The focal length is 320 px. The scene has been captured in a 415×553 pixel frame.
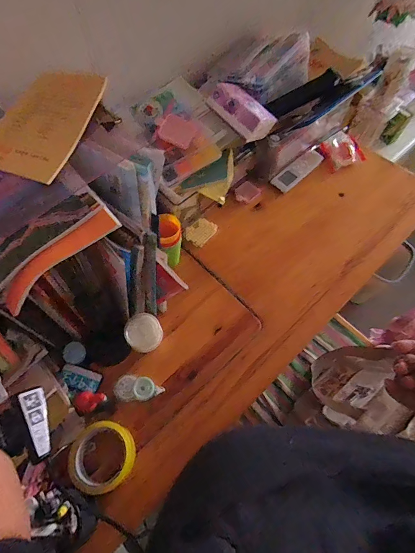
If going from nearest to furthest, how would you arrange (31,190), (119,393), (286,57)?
(31,190) → (119,393) → (286,57)

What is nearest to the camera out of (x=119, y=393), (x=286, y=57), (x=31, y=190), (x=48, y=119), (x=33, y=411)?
(x=33, y=411)

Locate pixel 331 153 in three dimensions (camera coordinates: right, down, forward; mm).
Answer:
(333, -332, 859)

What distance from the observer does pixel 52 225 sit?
14.77 inches

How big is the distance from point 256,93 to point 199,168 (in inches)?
8.81

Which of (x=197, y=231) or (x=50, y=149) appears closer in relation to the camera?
(x=50, y=149)

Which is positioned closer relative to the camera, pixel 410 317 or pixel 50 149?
pixel 50 149

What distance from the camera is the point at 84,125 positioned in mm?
423

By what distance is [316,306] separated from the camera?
0.643m

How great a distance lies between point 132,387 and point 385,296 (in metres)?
1.327

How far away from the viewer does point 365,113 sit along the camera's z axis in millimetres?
1196

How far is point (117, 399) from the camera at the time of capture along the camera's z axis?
1.862 ft

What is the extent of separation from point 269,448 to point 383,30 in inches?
54.43

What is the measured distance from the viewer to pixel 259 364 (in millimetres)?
636

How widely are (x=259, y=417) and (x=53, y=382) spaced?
0.526m

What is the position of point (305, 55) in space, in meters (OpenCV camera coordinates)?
(0.216, -0.484, 0.695)

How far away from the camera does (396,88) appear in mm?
1067

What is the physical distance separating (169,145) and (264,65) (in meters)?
0.286

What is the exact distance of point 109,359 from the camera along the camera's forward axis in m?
0.610

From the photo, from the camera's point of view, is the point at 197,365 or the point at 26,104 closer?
the point at 26,104

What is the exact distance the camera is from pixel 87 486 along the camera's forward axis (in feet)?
1.579

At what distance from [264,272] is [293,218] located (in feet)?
0.646

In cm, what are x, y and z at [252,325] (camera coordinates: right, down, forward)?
(9.2, 9.9, 65.4)
